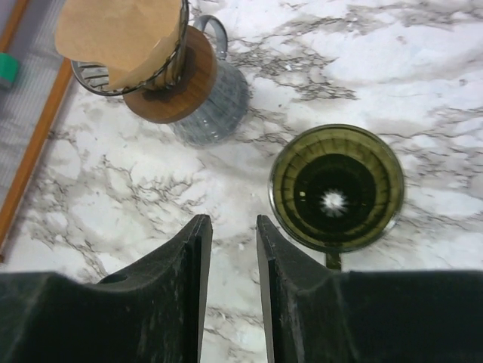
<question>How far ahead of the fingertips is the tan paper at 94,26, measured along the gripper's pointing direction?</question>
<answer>0.175 metres.</answer>
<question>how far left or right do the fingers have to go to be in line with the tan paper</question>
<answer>Left: 0.117 metres.</answer>
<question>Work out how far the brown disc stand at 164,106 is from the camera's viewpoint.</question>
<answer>0.271 metres.</answer>
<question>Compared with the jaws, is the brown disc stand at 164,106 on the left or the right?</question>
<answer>Left.</answer>
